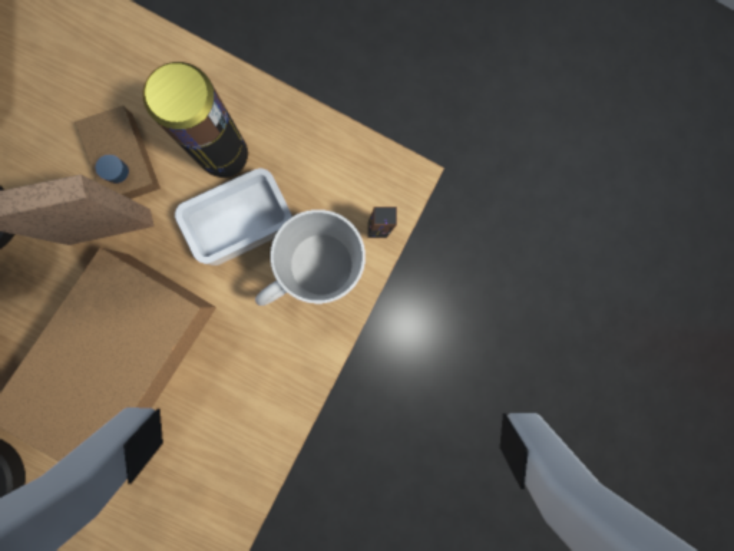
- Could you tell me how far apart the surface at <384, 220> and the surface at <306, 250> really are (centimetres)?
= 11.1
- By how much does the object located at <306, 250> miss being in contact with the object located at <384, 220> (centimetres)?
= 1.6
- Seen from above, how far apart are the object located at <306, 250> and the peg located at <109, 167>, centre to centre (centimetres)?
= 22.4
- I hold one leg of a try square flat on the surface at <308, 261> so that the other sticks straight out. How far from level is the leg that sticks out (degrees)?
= 90
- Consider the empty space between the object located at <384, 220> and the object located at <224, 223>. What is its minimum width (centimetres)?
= 7.9
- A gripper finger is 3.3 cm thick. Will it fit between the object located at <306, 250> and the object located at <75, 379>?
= yes
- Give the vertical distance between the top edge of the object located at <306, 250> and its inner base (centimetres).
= 8.2
